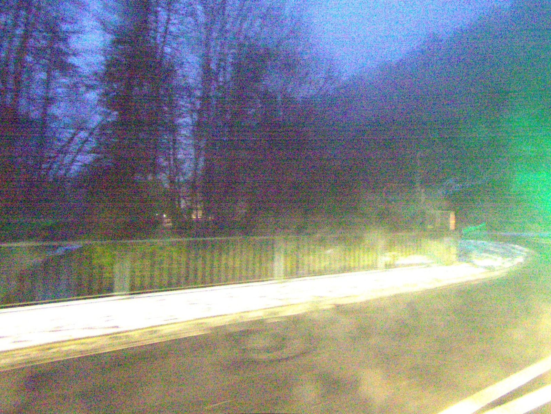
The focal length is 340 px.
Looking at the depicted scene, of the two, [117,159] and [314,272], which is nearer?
[314,272]

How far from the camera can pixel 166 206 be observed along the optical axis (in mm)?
11786

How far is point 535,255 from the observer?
42.4 ft

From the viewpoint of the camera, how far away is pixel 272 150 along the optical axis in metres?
14.8

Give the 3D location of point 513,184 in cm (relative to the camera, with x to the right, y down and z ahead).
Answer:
(3537, -319, 5146)

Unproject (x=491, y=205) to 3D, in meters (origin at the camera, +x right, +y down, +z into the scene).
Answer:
(30.72, -0.22, 49.15)

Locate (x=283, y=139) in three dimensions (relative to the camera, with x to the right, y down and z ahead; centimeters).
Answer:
(34, -290, 1521)

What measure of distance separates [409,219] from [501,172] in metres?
44.7

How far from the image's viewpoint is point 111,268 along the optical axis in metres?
11.2

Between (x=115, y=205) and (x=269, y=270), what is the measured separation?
240 inches

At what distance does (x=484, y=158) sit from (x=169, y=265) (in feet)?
187

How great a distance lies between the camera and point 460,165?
55.7 m

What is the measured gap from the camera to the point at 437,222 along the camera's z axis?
10805 mm

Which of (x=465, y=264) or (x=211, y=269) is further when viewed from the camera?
(x=211, y=269)

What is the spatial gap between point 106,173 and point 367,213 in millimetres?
13842

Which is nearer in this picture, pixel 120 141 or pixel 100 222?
pixel 100 222

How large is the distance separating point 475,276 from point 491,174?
54.7m

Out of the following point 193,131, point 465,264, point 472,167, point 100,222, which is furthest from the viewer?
point 472,167

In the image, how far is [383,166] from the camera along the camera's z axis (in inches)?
753

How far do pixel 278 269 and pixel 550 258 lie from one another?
31.1ft

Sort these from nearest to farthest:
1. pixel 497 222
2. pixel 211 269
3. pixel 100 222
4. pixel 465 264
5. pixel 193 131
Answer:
pixel 465 264
pixel 100 222
pixel 193 131
pixel 211 269
pixel 497 222

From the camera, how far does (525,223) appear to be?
46369 mm

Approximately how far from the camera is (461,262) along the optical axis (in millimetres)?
9545
